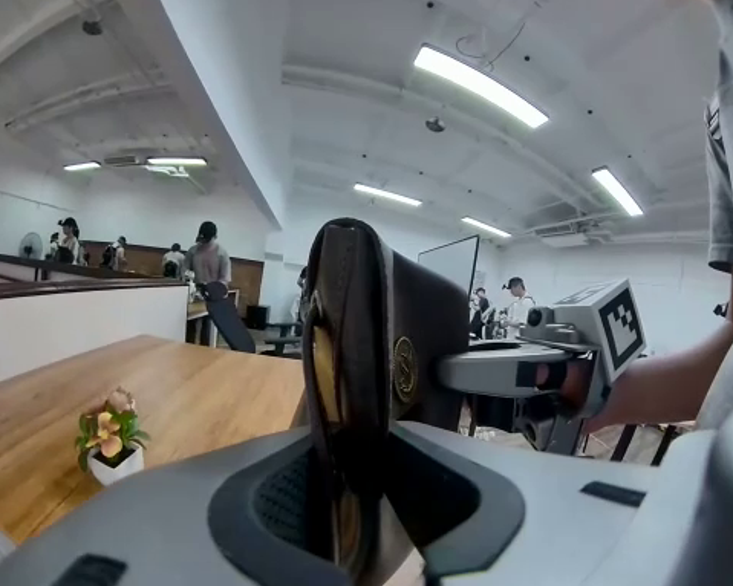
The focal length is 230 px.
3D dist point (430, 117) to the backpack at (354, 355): 11 ft
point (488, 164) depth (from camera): 11 ft
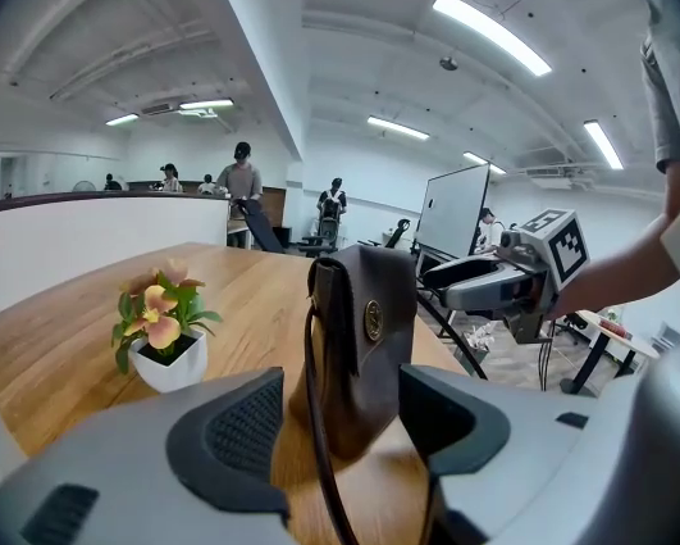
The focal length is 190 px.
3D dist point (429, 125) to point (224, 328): 17 ft
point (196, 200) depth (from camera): 3 ft
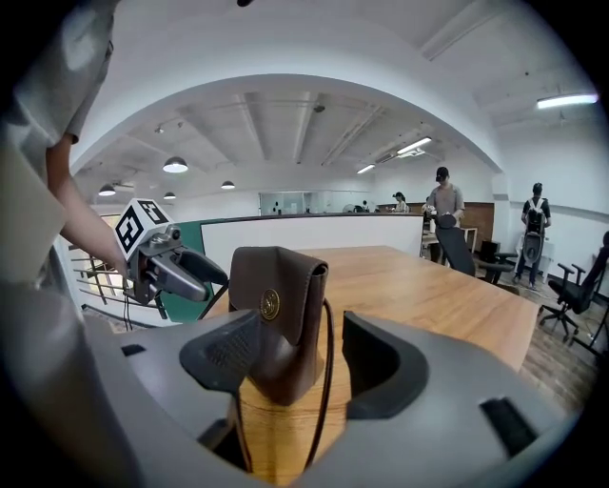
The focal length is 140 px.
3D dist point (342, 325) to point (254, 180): 21 ft
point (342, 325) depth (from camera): 1 ft
